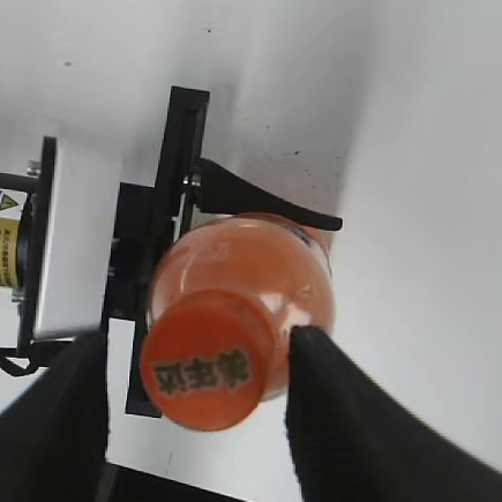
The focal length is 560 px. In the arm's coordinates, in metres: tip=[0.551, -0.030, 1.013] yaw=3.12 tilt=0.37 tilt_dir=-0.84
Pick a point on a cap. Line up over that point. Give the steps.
Cap: at (204, 367)
Spot straight below the gripper: (199, 370)
Gap right in the image ≈ 0.001 m
Gap up in the image ≈ 0.001 m
Image right, in the arm's axes = (cos(yaw), sin(yaw)) = (cos(3.12), sin(3.12)) = (-1.000, 0.022)
Image up, in the arm's axes = (-sin(yaw), cos(yaw)) = (-0.022, -1.000)
Move = gap right × image right + gap up × image up = 0.001 × (-1.000, 0.022) + 0.001 × (-0.022, -1.000) = (-0.001, -0.001) m
Goal = tip + move = (0.551, -0.030) + (-0.001, -0.001) = (0.550, -0.031) m
Length of the move = √((-0.001)² + (-0.001)²) = 0.001 m
Already lined up (within 0.02 m)? 0.001 < 0.02, so yes
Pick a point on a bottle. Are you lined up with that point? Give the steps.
Bottle: at (283, 267)
Spot straight below the gripper: (199, 370)
Gap right in the image ≈ 0.014 m
Gap up in the image ≈ 0.016 m
Image right, in the arm's axes = (cos(yaw), sin(yaw)) = (cos(3.12), sin(3.12)) = (-1.000, 0.022)
Image up, in the arm's axes = (-sin(yaw), cos(yaw)) = (-0.022, -1.000)
Move = gap right × image right + gap up × image up = 0.014 × (-1.000, 0.022) + 0.016 × (-0.022, -1.000) = (-0.014, -0.016) m
Goal = tip + move = (0.551, -0.030) + (-0.014, -0.016) = (0.537, -0.046) m
Length of the move = √((-0.014)² + (-0.016)²) = 0.021 m
Lined up (within 0.02 m)? 0.021 ≥ 0.02, so no
